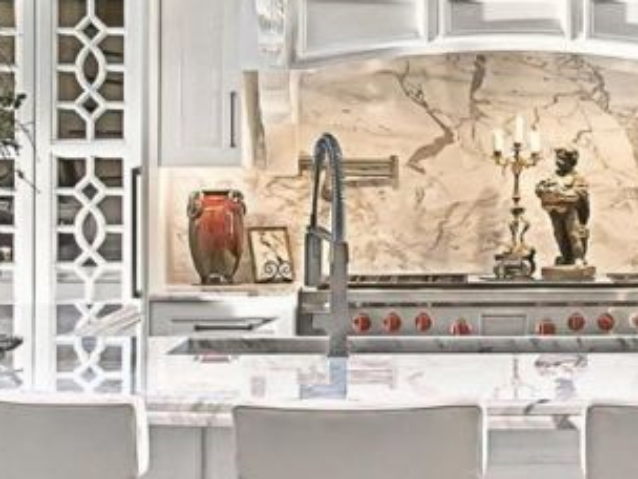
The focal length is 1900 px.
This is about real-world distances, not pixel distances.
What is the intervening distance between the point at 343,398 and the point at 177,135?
9.95 feet

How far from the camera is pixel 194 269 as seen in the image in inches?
264

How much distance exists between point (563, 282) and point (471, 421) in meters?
3.24

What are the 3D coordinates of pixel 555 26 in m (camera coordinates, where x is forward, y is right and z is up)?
(6.21, 0.78, 0.70)

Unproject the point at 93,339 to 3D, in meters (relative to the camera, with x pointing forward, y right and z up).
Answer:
(4.38, -0.51, -0.23)

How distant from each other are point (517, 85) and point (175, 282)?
54.7 inches

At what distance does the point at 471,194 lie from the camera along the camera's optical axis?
6.73m

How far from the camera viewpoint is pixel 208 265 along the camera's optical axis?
6477mm

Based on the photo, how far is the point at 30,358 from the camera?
4.05 metres

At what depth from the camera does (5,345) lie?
4.08 metres

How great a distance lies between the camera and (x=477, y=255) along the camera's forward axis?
6728 millimetres

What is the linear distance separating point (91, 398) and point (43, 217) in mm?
3215

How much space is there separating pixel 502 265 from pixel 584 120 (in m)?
0.70

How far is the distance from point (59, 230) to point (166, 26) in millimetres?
757

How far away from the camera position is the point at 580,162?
6718 millimetres

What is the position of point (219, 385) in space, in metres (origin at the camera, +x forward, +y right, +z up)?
(3.57, -0.18, -0.27)

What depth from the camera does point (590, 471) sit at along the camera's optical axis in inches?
120

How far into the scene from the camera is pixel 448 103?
6735 millimetres
